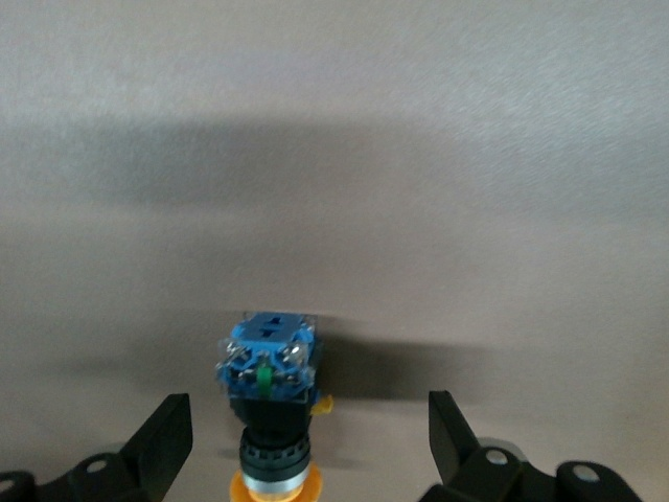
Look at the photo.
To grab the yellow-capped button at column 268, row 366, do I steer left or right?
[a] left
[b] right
a

